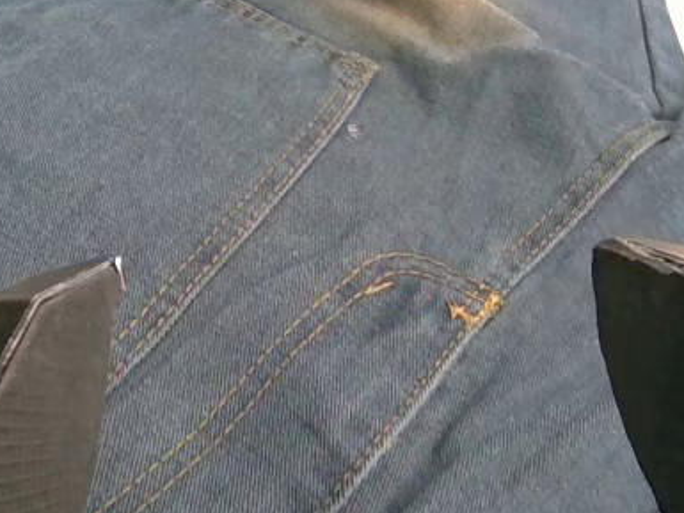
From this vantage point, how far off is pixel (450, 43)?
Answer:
29.3 centimeters
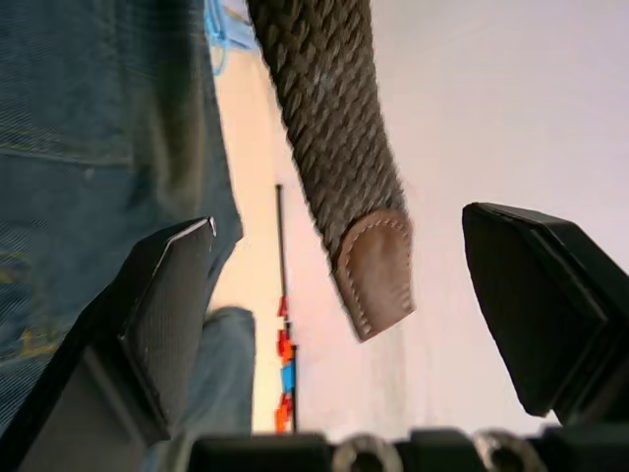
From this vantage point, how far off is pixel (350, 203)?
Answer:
11.9 centimeters
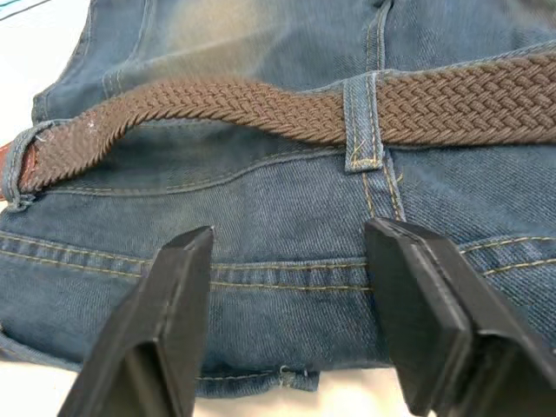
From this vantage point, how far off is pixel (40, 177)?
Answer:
16.4 centimeters
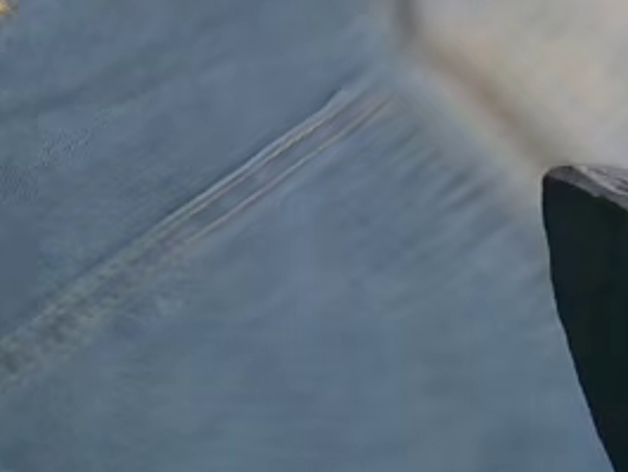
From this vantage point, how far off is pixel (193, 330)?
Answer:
21.3 centimeters
